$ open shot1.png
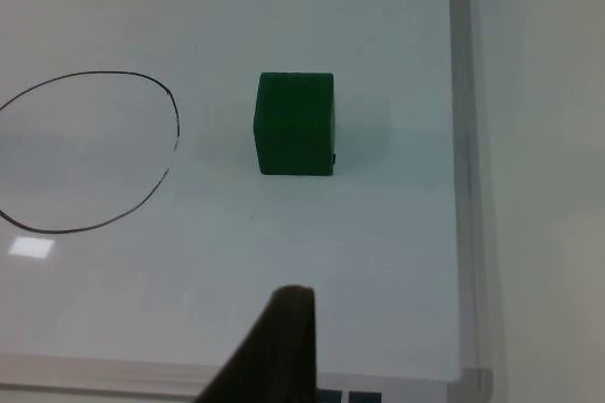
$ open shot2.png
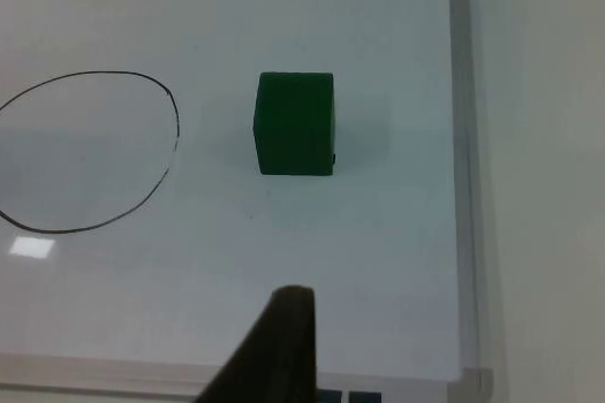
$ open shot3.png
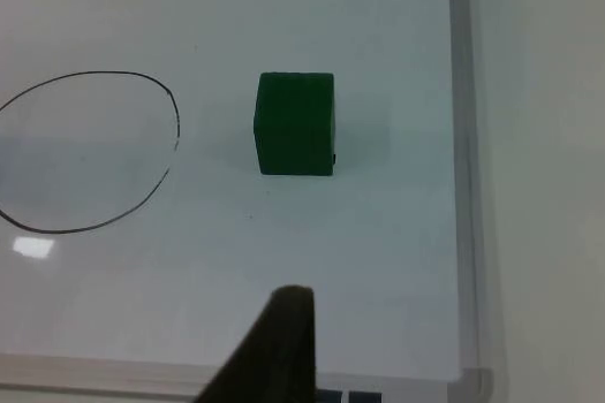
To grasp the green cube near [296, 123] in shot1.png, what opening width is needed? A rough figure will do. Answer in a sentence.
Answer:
I'd estimate 2 in.
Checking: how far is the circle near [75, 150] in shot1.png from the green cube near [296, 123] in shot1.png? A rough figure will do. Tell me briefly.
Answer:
Best guess: 7 in.
